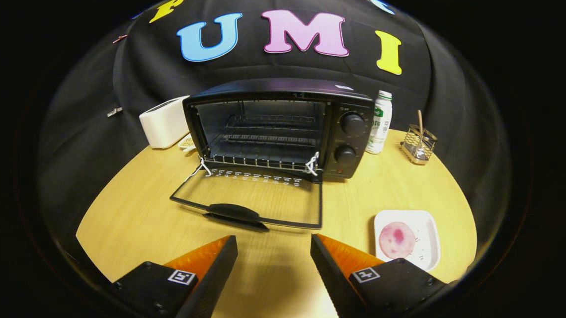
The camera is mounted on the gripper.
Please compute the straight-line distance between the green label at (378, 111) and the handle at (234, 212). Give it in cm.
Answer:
41.8
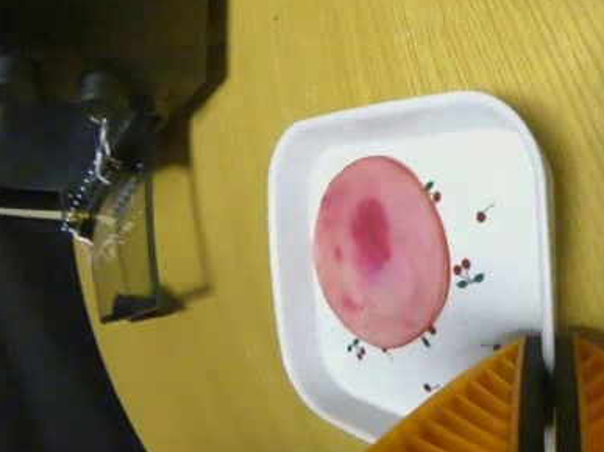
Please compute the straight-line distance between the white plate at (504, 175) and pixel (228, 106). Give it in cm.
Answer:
21.6
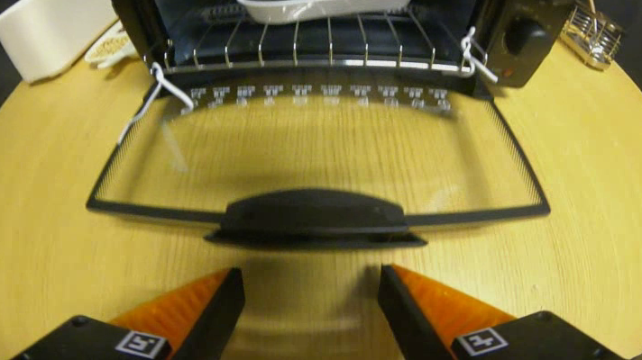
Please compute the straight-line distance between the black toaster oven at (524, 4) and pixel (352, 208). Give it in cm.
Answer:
19.8
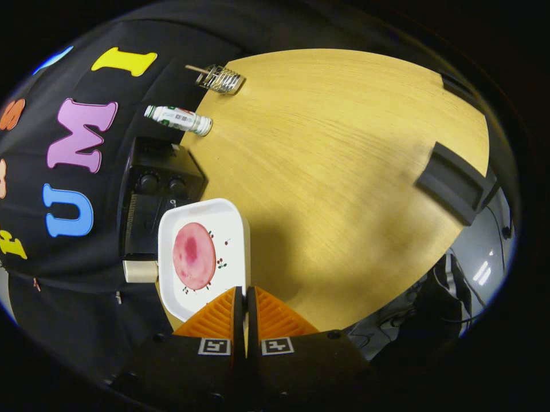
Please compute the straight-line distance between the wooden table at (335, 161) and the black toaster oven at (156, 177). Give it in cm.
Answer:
32.8
